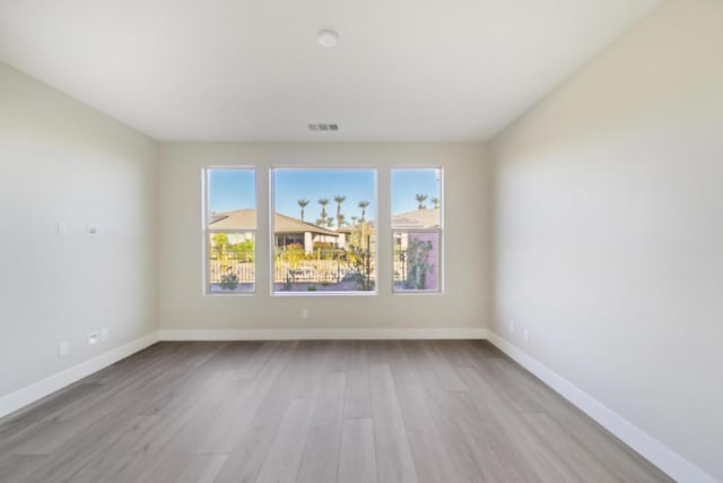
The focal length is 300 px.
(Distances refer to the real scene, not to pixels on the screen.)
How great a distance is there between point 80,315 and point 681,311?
4.85 metres

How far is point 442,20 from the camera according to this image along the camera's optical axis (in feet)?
6.41

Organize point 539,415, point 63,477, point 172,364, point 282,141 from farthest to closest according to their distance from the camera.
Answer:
point 282,141, point 172,364, point 539,415, point 63,477

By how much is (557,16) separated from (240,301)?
4.40m

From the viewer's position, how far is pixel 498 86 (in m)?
2.77

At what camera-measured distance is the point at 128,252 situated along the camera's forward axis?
370 cm

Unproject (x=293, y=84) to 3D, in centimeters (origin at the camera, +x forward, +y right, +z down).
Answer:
(272, -61, -141)

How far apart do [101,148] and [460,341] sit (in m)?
4.94

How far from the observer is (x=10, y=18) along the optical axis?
1.91 m

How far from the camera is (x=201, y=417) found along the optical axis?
7.82 feet

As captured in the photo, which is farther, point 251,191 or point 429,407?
point 251,191

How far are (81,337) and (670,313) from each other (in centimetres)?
486

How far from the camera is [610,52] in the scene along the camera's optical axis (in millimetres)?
2205

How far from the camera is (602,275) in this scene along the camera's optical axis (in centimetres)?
230

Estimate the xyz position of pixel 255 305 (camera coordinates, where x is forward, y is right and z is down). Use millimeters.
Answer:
(4281, -1492, 909)

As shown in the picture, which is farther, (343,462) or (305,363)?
(305,363)

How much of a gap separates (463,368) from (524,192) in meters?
2.05

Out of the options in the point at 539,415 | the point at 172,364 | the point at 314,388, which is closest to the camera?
the point at 539,415

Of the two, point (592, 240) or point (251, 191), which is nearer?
point (592, 240)

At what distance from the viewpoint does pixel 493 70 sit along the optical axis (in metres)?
2.51

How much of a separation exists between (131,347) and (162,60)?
10.8 feet

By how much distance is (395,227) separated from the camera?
14.4ft

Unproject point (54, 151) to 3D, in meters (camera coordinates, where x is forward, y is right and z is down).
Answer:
(2.80, -2.83, -0.83)
